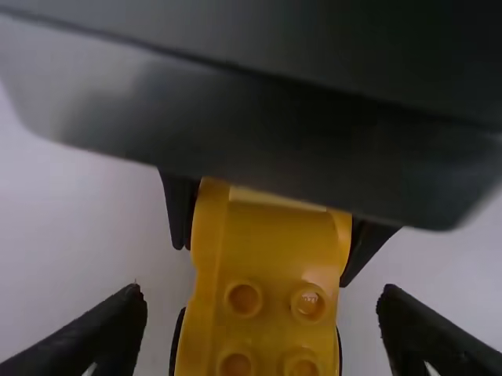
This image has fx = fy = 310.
Query: How do I reposition the tool tip sideways and up or down so it's aimed at the yellow block? Roughly is fine.
Result: 3mm right; 18mm up
Query: Depth estimate for the yellow block, please. Roughly is fine.
Result: 84mm
